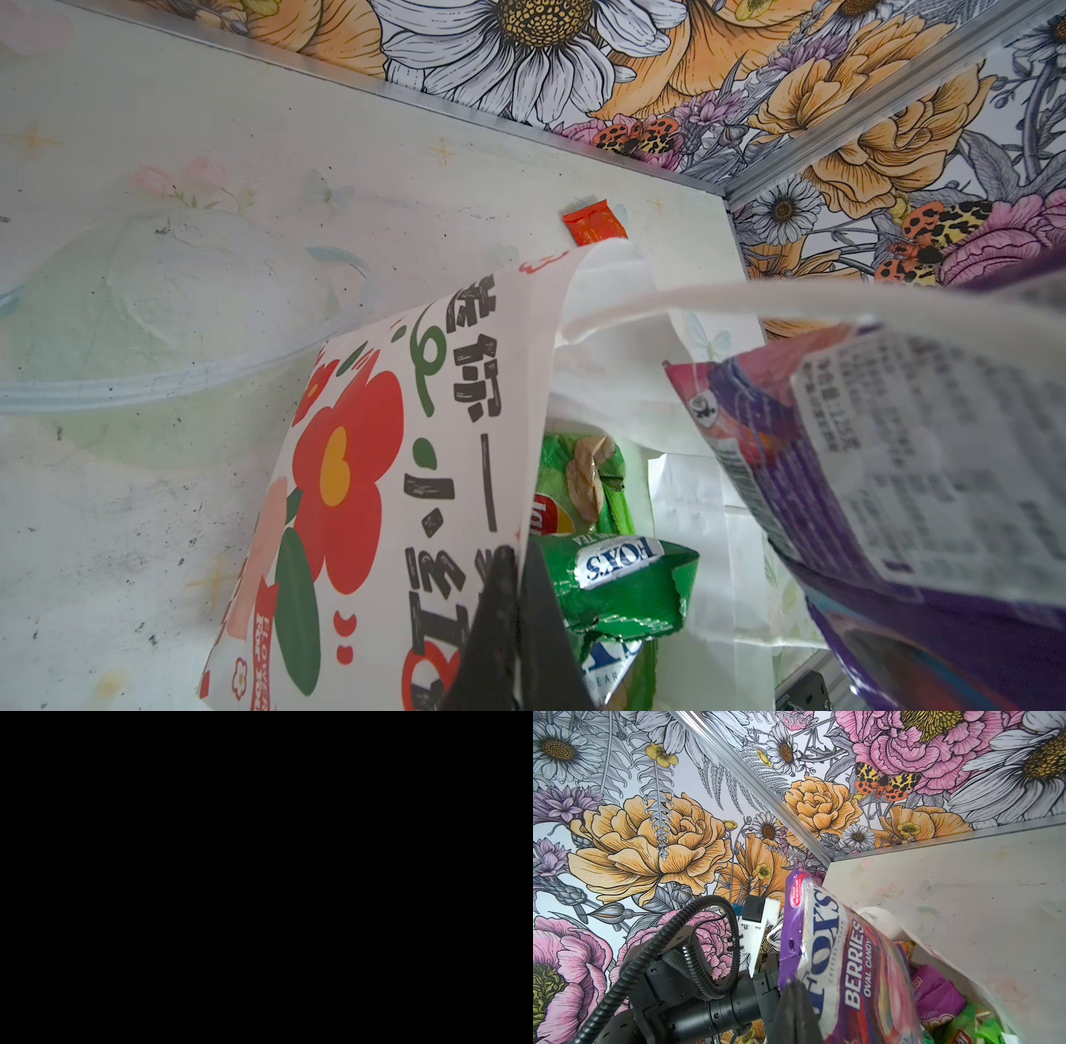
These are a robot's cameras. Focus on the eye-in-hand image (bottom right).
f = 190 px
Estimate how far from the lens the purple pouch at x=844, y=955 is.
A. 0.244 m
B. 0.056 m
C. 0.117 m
C. 0.117 m
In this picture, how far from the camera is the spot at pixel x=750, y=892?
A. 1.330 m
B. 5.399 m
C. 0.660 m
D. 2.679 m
C. 0.660 m
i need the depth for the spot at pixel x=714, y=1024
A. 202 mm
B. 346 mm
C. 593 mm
A. 202 mm
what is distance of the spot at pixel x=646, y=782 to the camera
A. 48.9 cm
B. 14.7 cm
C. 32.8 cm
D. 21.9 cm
A. 48.9 cm
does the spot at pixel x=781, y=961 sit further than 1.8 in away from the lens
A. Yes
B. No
A. Yes
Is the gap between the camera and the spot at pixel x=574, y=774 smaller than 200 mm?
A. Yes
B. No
B. No
